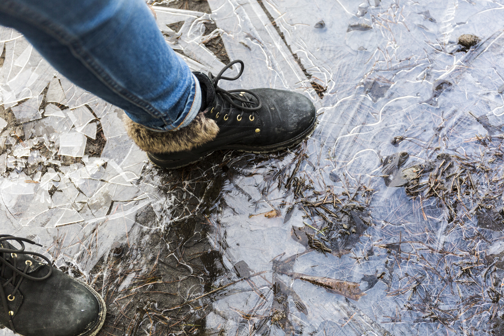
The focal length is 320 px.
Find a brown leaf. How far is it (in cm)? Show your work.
Pixel: (332, 285)
Edge pixels: (285, 273), (365, 294)
Size in pixels = sqrt((365 - 285)^2 + (294 - 273)^2) = 83 px
Real size ≈ 12.0 cm
Depth = focal length * real size / size in pixels = 320 * 12.0 / 83 = 46.3 cm
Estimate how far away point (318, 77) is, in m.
0.565
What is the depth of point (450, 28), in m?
0.576
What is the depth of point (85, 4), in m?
0.265
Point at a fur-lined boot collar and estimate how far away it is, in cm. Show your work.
Pixel: (175, 137)
Edge pixels: (131, 138), (218, 132)
Size in pixels = sqrt((218 - 131)^2 + (138 - 132)^2) = 87 px
Real size ≈ 11.7 cm
Depth = focal length * real size / size in pixels = 320 * 11.7 / 87 = 43.0 cm
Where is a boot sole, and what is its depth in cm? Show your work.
Pixel: (235, 147)
Edge pixels: (152, 163), (310, 135)
Size in pixels = sqrt((310 - 152)^2 + (163 - 135)^2) = 160 px
Real size ≈ 25.7 cm
Depth = focal length * real size / size in pixels = 320 * 25.7 / 160 = 51.4 cm
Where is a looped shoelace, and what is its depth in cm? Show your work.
Pixel: (231, 92)
Edge pixels: (218, 72), (254, 110)
Size in pixels = sqrt((254 - 218)^2 + (110 - 72)^2) = 52 px
Real size ≈ 7.7 cm
Depth = focal length * real size / size in pixels = 320 * 7.7 / 52 = 47.4 cm
